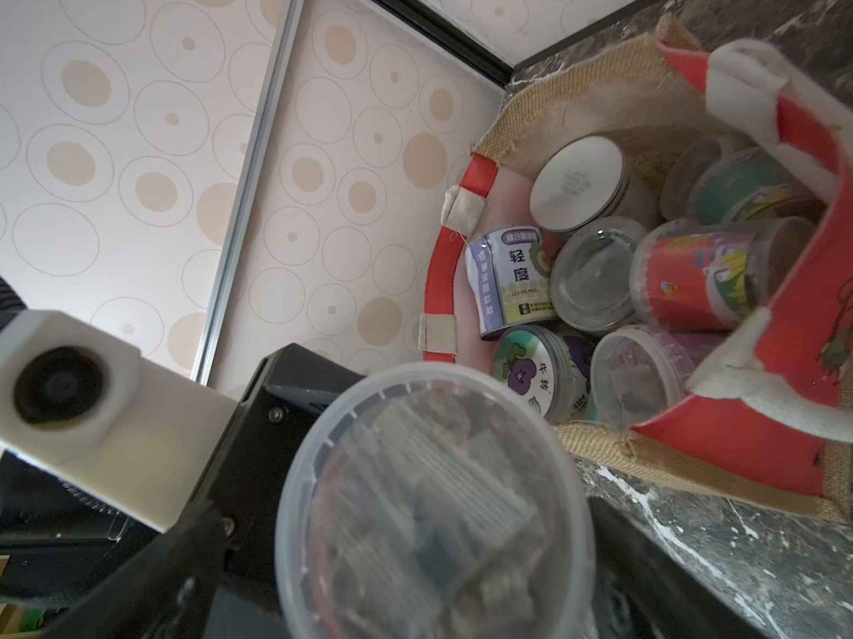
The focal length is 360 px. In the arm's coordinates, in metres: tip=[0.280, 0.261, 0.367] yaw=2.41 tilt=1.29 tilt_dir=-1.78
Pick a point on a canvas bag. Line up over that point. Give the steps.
Canvas bag: pixel (754, 439)
Going straight down, the gripper lands at: (402, 518)
Offset right in the image: about 0.012 m
Offset up in the image: about 0.039 m
Image right, in the arm's axes = (cos(yaw), sin(yaw)) = (cos(2.41), sin(2.41)) = (-0.744, 0.668)
Image up, in the arm's axes = (-sin(yaw), cos(yaw)) = (-0.668, -0.744)
Move = offset right * image right + offset up * image up = 0.012 * (-0.744, 0.668) + 0.039 * (-0.668, -0.744) = (-0.035, -0.021) m
New position = tip + move = (0.280, 0.261) + (-0.035, -0.021) = (0.245, 0.240) m
Length of the move = sqrt((-0.035)^2 + (-0.021)^2) = 0.041 m
Lined up before the move (within 0.02 m)? 0.041 >= 0.02, so no
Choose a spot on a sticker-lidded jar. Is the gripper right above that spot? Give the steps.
Sticker-lidded jar: pixel (588, 183)
Going straight down, the gripper lands at: (402, 518)
Offset right in the image: about -0.018 m (measured in the arm's xy plane; from this camera angle, the point appears right of the landing spot)
Offset up in the image: about 0.238 m
Image right, in the arm's axes = (cos(yaw), sin(yaw)) = (cos(2.41), sin(2.41)) = (-0.744, 0.668)
Image up, in the arm's axes = (-sin(yaw), cos(yaw)) = (-0.668, -0.744)
Move = offset right * image right + offset up * image up = -0.018 * (-0.744, 0.668) + 0.238 * (-0.668, -0.744) = (-0.146, -0.189) m
New position = tip + move = (0.280, 0.261) + (-0.146, -0.189) = (0.134, 0.072) m
Length of the move = sqrt((-0.146)^2 + (-0.189)^2) = 0.239 m
Lined up (within 0.02 m)? 0.239 >= 0.02, so no
